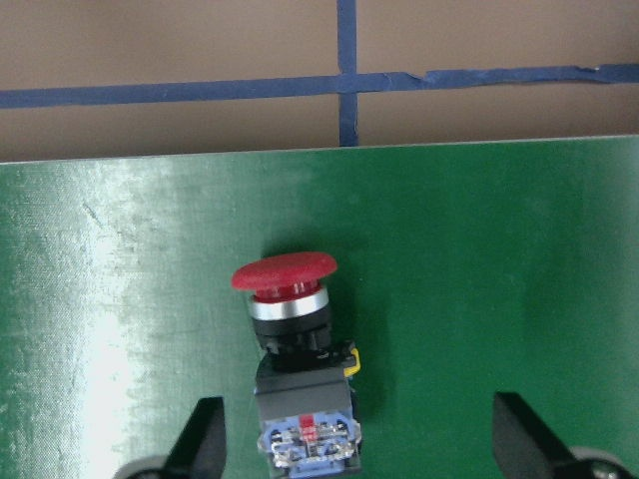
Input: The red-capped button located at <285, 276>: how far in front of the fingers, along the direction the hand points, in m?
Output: 0.010
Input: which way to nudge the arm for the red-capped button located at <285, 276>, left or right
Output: left
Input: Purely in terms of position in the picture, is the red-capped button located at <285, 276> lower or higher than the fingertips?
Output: higher
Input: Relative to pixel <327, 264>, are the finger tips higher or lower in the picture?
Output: lower
